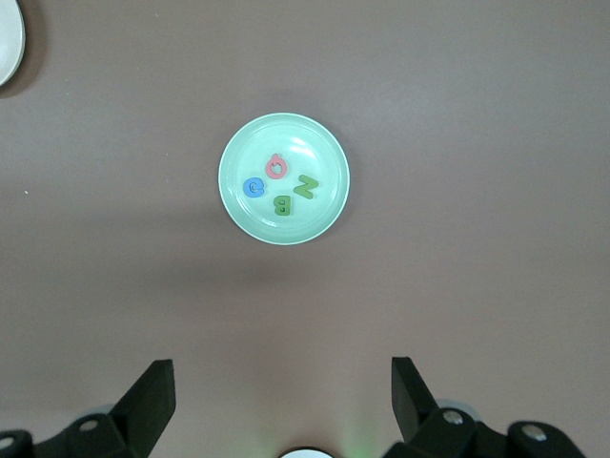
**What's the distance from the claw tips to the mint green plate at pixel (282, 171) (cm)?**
About 44.0 cm.

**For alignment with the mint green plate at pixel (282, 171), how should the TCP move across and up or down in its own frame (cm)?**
2.3 cm to the left; 10.3 cm up.

